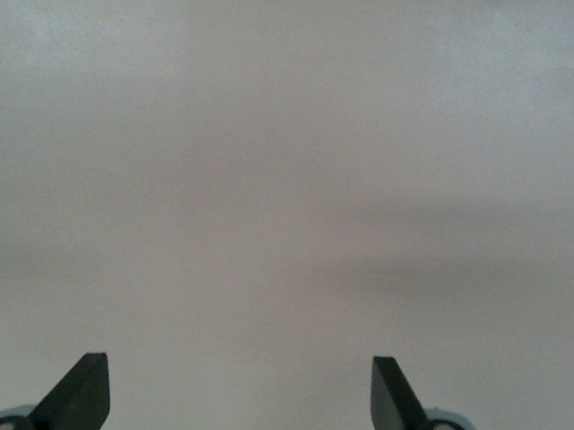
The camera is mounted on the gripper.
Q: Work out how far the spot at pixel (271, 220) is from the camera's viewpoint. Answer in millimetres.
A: The camera is 567 millimetres from the spot at pixel (271, 220).
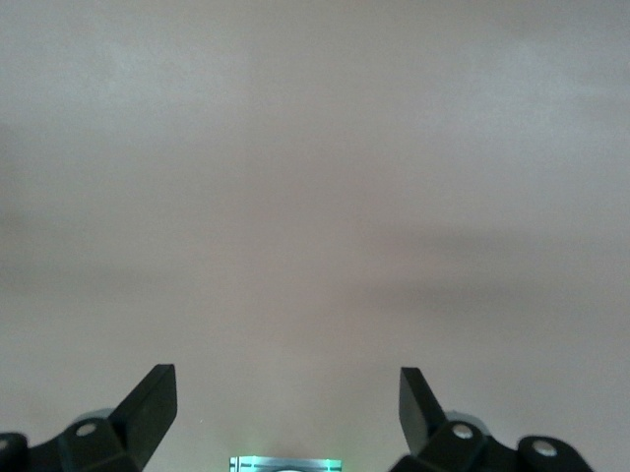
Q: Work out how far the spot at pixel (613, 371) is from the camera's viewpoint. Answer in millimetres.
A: The camera is 631 millimetres from the spot at pixel (613, 371).
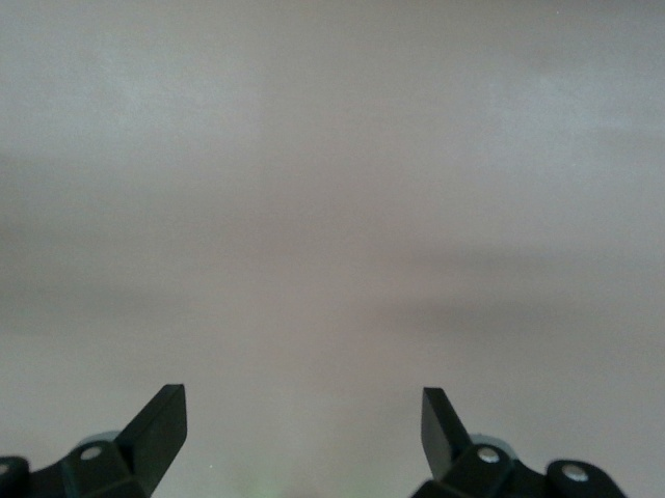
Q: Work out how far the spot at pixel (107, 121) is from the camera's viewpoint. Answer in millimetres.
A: The camera is 513 millimetres from the spot at pixel (107, 121).
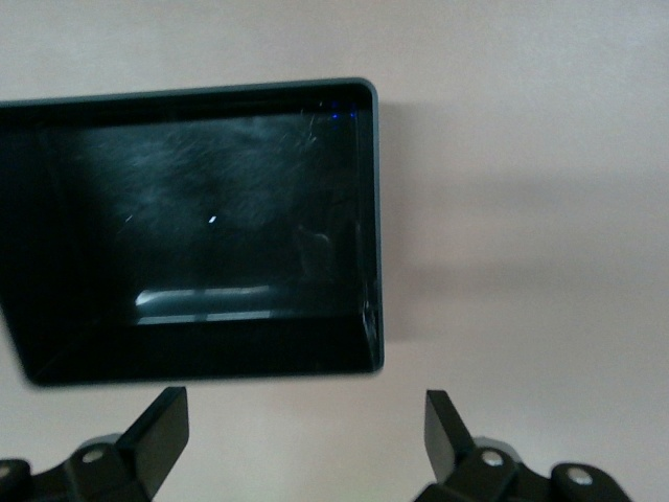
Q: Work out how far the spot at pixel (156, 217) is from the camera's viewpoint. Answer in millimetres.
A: The camera is 410 millimetres from the spot at pixel (156, 217).
